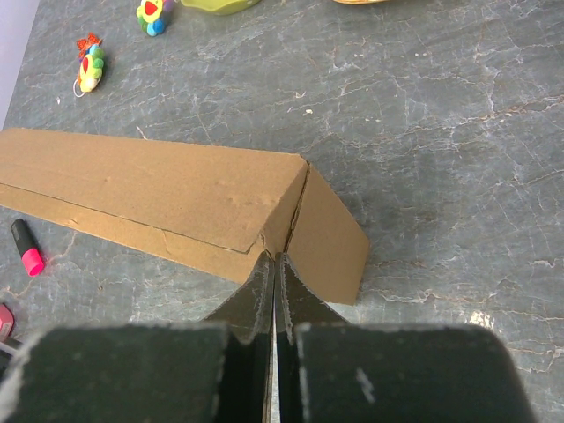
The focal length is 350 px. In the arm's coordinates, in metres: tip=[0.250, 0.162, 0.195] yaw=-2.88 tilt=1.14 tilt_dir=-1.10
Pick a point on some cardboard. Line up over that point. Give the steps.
Cardboard: pixel (204, 207)
Spot straight below the gripper: (321, 268)
Gap right in the image: about -0.028 m
Gap up in the image: about 0.024 m
Image right, in the arm's axes = (cos(yaw), sin(yaw)) = (cos(-2.88), sin(-2.88)) = (-0.966, -0.259)
Image up, in the arm's axes = (-sin(yaw), cos(yaw)) = (0.259, -0.966)
Move = gap right * image right + gap up * image up = -0.028 * (-0.966, -0.259) + 0.024 * (0.259, -0.966) = (0.033, -0.016) m
Target = tip + move = (0.250, 0.162) + (0.033, -0.016) = (0.283, 0.146) m
Distance to move = sqrt(0.033^2 + (-0.016)^2) = 0.037 m
Lined up before the move (within 0.02 m)? 0.037 >= 0.02, so no
